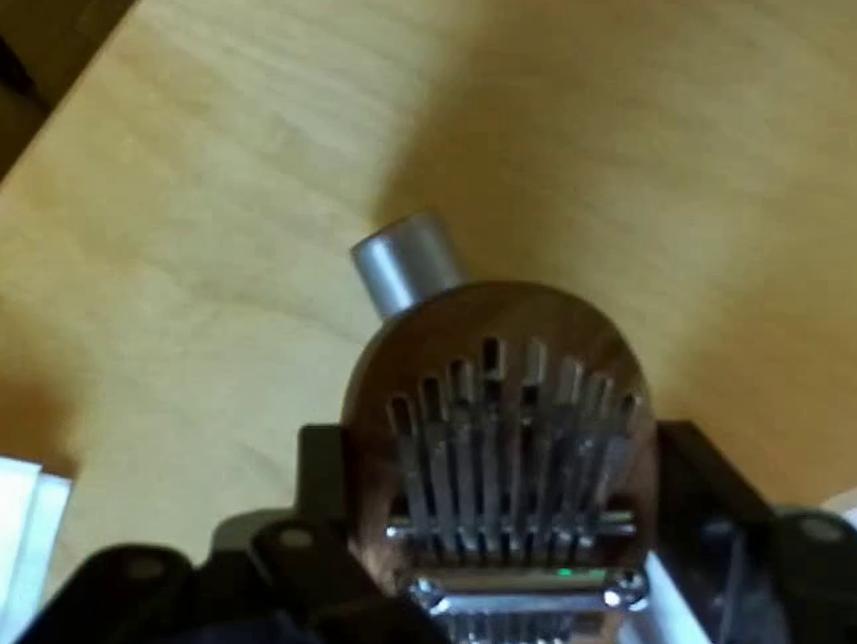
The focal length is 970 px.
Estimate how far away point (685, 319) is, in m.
0.248
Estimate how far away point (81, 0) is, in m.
0.995
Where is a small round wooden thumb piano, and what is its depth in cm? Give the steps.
Location: (519, 389)
Endpoints: (342, 454), (654, 454)
Size in pixels = 654 - 342 = 312 px
True size ≈ 5.0 cm
Depth = focal length · true size / size in pixels = 970 · 5.0 / 312 = 15.5 cm
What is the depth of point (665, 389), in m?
0.245
